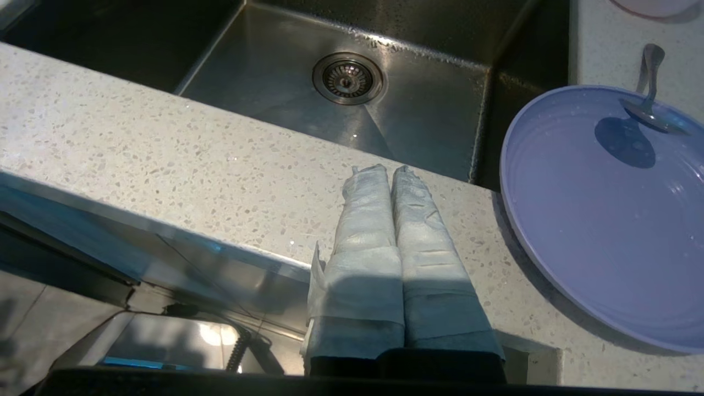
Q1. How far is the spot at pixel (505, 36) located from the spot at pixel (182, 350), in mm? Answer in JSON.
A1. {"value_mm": 843}

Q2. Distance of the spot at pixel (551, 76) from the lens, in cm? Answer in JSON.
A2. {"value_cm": 39.3}

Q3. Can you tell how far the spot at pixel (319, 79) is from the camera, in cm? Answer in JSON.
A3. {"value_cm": 60.1}

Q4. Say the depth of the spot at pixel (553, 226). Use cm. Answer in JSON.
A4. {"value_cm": 24.2}

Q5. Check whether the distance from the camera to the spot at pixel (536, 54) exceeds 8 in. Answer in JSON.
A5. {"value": true}

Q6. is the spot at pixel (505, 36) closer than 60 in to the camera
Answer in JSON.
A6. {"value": true}

